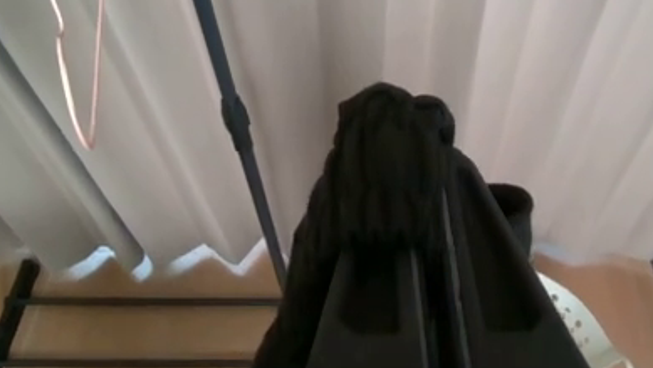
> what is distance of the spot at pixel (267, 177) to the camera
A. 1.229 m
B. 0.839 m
A. 1.229 m
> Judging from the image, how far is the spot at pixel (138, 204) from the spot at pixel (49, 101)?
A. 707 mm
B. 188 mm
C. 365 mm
C. 365 mm
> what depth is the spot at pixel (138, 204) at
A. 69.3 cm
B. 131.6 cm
B. 131.6 cm
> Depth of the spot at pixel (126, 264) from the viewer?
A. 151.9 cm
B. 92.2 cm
A. 151.9 cm
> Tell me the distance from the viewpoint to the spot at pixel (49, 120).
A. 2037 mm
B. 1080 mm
B. 1080 mm
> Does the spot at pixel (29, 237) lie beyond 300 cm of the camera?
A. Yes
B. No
B. No
